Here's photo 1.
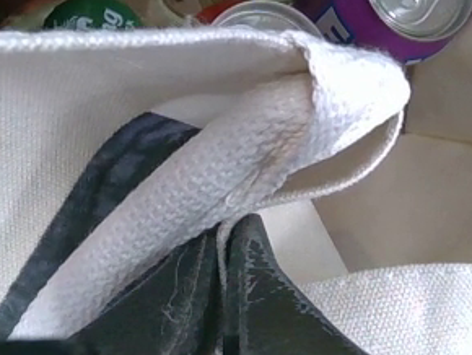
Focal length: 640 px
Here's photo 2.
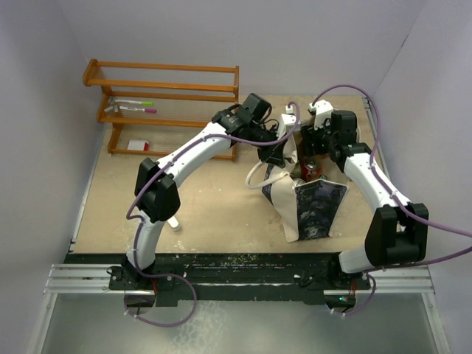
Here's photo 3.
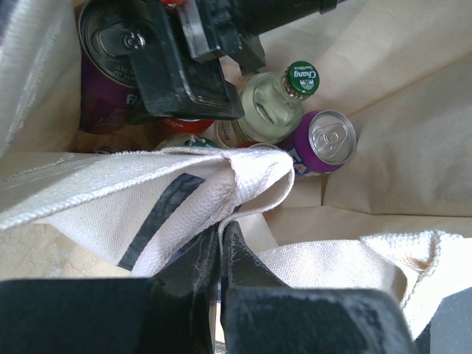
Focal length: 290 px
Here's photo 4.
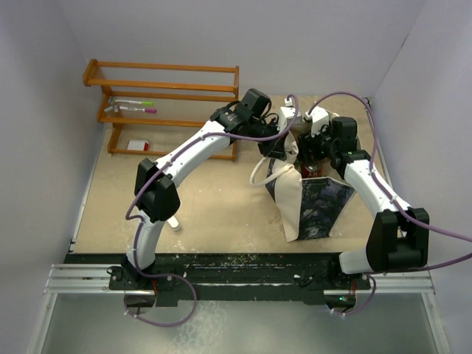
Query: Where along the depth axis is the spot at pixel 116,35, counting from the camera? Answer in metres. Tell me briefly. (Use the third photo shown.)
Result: Looks like 0.159 m.
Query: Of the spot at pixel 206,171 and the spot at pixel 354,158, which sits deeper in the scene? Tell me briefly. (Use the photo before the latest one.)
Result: The spot at pixel 354,158, by depth.
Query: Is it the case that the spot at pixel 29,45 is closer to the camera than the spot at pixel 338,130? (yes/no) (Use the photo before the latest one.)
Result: Yes
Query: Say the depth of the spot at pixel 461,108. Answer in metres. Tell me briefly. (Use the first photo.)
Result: Looks like 0.327 m.
